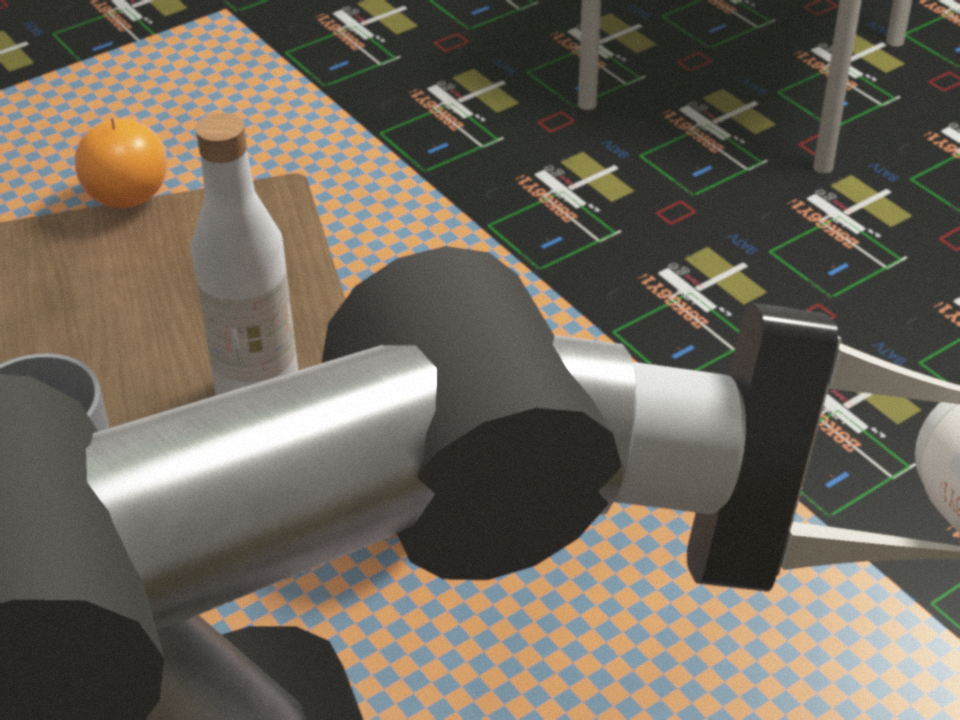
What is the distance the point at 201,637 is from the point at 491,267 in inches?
8.91

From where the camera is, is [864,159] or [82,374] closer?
[82,374]

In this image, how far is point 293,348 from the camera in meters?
1.136

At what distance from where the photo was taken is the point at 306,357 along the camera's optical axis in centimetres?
119.9

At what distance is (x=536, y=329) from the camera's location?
75.2 centimetres

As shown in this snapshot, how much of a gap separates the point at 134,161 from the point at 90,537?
0.752 meters

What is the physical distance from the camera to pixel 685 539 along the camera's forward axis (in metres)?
1.068

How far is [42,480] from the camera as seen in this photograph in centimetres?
58.8

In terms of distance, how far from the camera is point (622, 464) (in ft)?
2.437

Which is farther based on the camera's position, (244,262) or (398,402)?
(244,262)

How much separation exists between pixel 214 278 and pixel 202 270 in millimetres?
10

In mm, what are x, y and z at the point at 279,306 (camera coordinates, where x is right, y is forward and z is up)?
(-134, 1095, 36)

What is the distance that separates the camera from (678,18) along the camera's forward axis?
2.724 meters

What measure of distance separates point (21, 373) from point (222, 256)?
0.501 ft

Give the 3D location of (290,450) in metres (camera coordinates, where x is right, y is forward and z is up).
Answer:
(-0.076, 0.659, -0.036)

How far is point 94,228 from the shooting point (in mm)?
1312

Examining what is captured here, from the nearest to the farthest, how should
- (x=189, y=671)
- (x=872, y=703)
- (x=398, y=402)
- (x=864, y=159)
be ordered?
(x=189, y=671) < (x=398, y=402) < (x=872, y=703) < (x=864, y=159)
